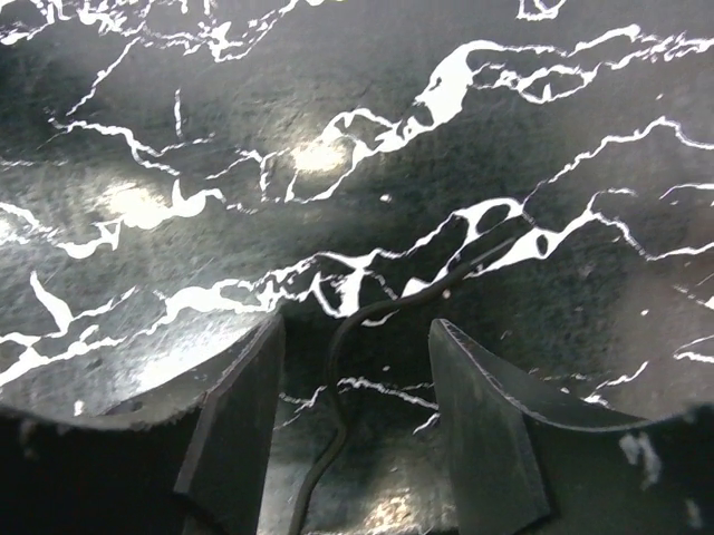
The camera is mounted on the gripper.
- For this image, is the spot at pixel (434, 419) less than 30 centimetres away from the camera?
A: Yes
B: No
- A
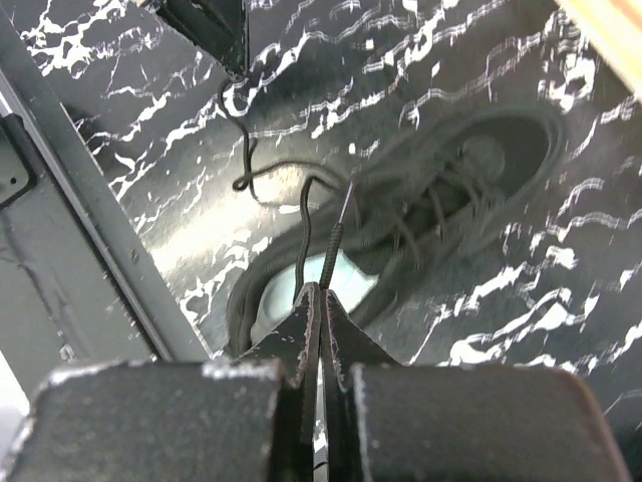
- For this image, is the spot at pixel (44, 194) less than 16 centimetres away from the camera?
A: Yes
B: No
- B
